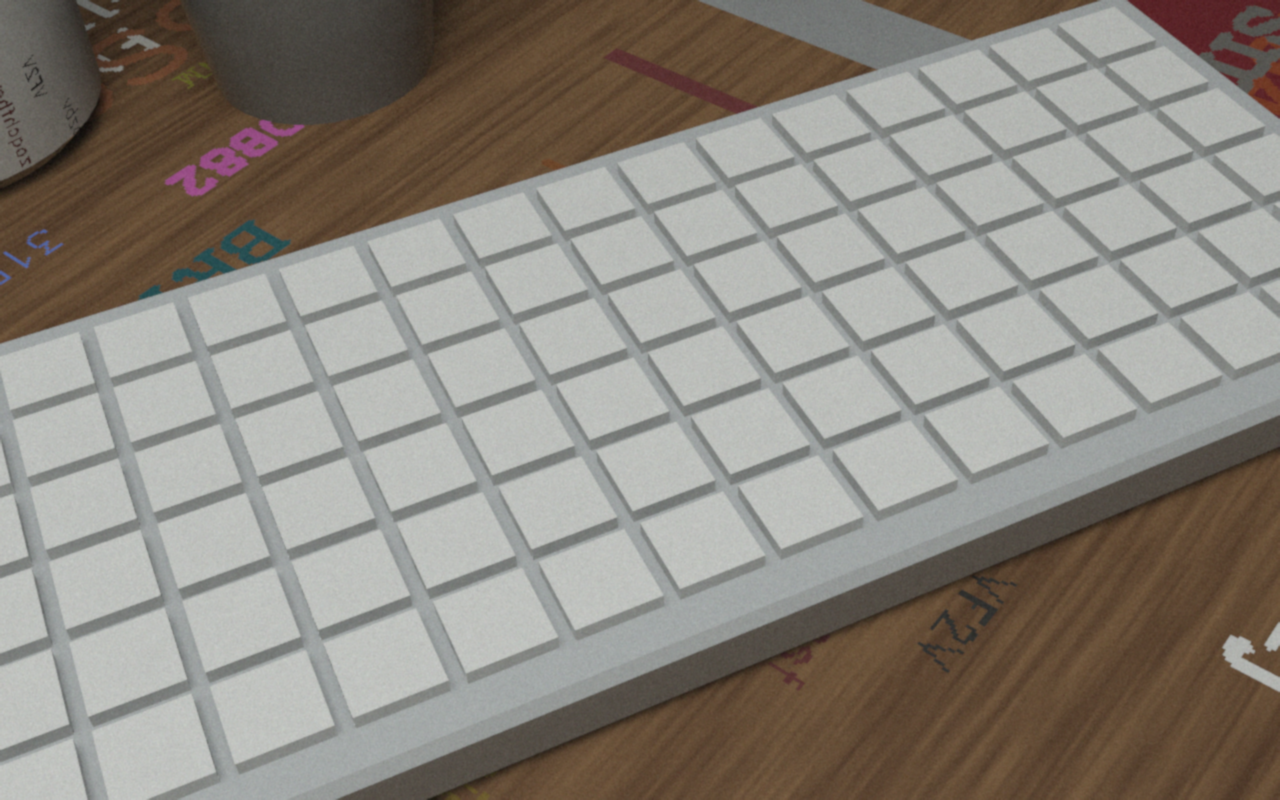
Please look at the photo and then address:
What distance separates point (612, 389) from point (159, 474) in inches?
3.30

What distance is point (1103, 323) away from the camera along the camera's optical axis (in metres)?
0.309

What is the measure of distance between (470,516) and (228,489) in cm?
4.5

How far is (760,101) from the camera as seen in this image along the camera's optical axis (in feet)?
1.290

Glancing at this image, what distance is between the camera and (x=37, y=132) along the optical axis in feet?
1.231

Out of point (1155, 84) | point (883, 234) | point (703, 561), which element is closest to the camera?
point (703, 561)

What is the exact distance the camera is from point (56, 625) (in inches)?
10.73

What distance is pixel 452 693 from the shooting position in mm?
259

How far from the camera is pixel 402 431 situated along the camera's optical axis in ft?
0.980

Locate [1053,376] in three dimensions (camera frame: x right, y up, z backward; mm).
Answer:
(77, 4, -299)

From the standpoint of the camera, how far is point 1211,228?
0.327m

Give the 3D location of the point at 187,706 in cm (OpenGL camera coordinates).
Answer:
(-7.2, -4.9, -25.6)

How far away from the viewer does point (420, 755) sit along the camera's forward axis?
25.3 cm

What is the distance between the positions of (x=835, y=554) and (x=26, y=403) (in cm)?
15.5

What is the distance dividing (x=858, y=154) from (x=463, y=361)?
10.1cm

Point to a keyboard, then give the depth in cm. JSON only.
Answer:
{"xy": [628, 421], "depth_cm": 29.6}

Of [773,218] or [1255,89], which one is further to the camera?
[1255,89]

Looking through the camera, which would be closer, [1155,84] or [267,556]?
[267,556]
